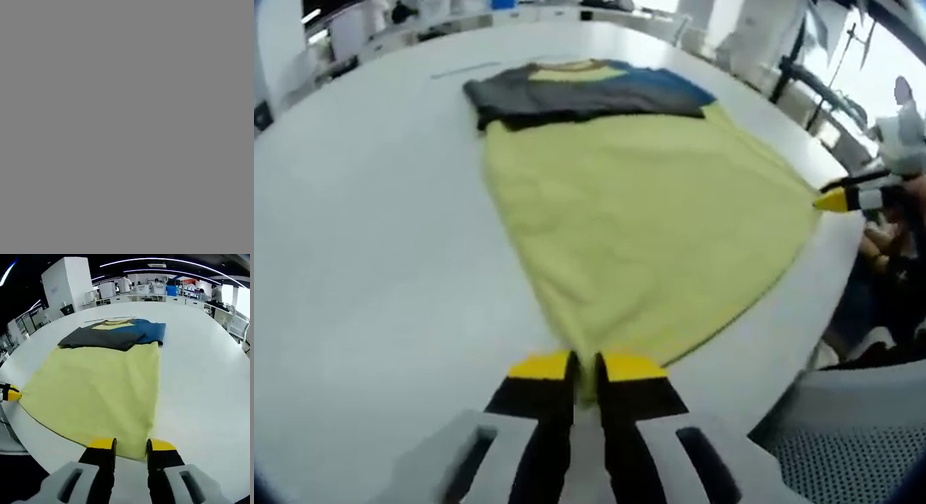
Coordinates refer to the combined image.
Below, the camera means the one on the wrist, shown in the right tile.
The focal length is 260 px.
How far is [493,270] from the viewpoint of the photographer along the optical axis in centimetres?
14.1

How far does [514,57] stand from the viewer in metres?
0.369

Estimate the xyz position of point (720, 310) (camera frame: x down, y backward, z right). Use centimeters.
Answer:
(3.7, -14.3, 8.0)

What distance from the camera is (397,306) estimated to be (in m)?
0.118

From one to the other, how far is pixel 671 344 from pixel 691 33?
145.94 inches

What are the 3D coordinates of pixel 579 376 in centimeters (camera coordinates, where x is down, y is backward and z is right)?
(5.9, -11.5, -0.5)

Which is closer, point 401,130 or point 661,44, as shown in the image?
point 401,130

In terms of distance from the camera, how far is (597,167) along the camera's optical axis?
0.655 ft

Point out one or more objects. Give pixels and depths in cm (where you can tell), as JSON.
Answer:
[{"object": "white round table", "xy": [341, 260]}, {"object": "yellow-green knitted garment", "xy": [653, 218], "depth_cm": 17.7}]

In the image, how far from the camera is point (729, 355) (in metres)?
0.128

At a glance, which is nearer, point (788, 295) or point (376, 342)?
point (376, 342)

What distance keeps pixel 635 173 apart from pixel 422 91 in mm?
352

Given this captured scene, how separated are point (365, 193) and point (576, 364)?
0.221 metres

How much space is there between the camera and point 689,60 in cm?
53.7

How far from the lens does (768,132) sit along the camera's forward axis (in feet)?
1.068

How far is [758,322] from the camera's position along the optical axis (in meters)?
0.141

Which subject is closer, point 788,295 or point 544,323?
point 544,323

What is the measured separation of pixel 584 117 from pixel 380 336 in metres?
0.259
